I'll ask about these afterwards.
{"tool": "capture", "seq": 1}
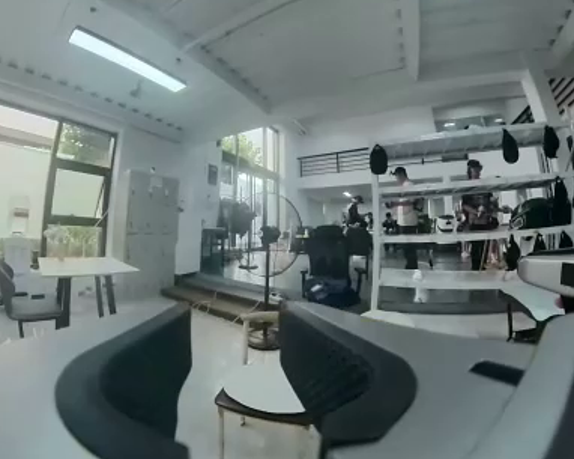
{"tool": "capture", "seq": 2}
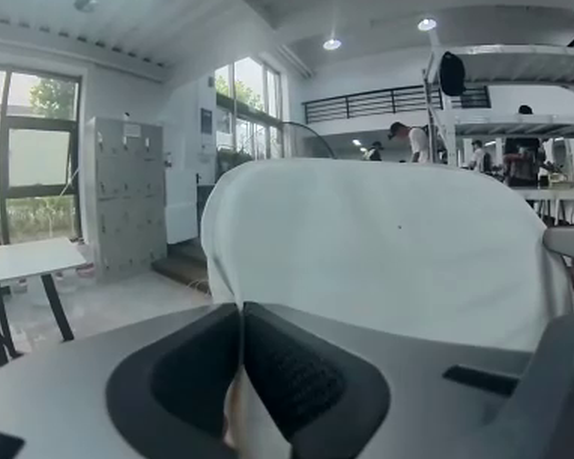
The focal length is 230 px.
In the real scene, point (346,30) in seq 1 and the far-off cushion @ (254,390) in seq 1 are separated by 9.8 ft, point to point.
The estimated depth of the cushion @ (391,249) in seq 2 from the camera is 0.6 ft.
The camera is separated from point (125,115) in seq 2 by 7.1 ft.
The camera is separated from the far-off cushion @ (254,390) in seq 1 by 3.2 ft.
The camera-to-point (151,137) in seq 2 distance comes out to 8.2 ft.
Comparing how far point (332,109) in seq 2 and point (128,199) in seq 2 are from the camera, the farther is point (332,109) in seq 2.
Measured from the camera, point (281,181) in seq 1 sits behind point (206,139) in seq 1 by 12.9 ft.
